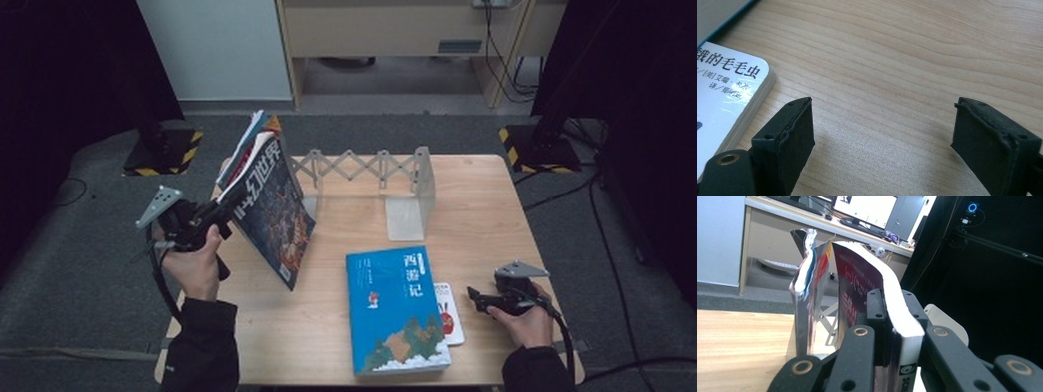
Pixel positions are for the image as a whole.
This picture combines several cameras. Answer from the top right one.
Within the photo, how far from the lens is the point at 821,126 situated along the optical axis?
0.372 feet

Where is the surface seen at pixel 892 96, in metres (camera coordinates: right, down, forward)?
(0.012, -0.001, 0.122)

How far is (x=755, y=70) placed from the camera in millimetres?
116

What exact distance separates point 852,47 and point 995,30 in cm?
9.6

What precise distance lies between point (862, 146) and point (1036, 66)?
0.378 ft

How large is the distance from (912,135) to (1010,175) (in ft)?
0.173

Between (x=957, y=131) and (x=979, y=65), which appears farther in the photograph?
(x=979, y=65)

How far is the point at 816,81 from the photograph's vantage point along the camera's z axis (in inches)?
4.97

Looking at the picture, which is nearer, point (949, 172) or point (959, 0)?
point (949, 172)

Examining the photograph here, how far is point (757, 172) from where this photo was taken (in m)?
0.061

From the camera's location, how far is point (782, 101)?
0.120m

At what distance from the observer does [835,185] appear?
100mm

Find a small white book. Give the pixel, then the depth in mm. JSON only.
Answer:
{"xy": [709, 112], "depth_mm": 104}

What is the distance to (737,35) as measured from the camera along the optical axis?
0.143 metres

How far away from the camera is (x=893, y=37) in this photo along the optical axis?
0.142m

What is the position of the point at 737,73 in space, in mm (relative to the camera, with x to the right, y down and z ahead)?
(-71, -13, 115)

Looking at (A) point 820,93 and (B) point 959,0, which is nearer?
(A) point 820,93
